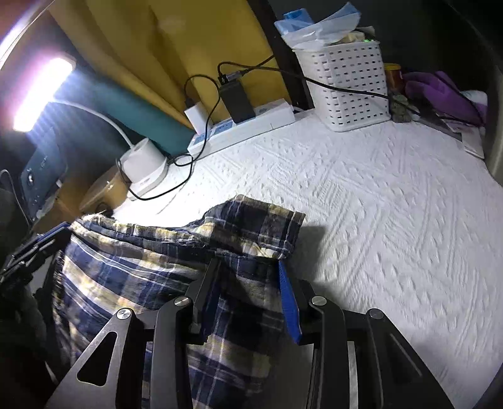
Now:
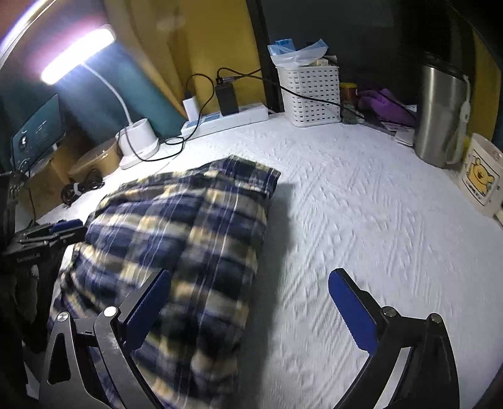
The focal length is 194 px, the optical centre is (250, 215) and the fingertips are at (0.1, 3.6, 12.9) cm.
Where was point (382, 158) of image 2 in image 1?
[455, 184]
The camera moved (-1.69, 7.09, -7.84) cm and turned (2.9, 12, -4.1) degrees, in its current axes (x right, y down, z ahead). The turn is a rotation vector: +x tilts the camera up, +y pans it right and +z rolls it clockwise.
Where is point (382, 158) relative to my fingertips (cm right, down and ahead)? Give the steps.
In image 1: (455, 184)
Lens distortion: too large to triangulate
Depth by eye ≈ 21.9 cm
Right of the camera ≈ 18.8 cm
Down from the camera ≈ -8.0 cm
Offset = (right, down, depth) − fingertips = (18.8, -8.0, 21.9) − (0.1, 3.6, 12.9) = (18.7, -11.6, 9.0) cm
Would the fingertips close on that exact spot? no
